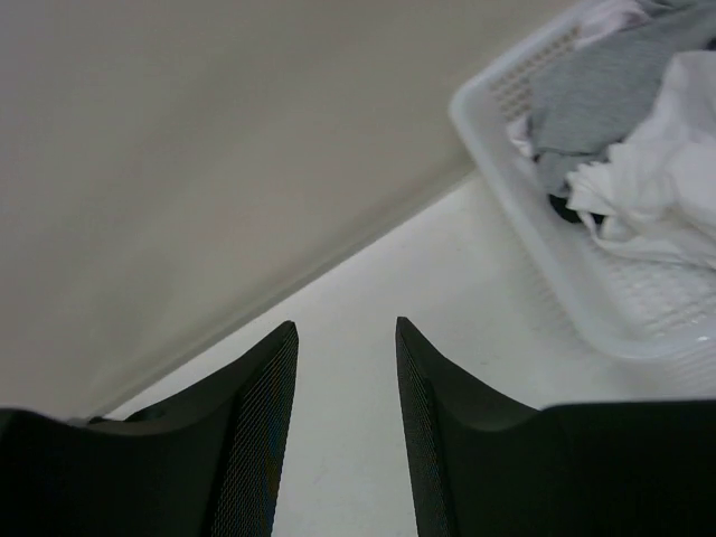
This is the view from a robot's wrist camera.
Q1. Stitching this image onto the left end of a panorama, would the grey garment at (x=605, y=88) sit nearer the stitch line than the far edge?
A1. yes

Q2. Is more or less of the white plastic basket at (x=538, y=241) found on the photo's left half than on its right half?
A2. less

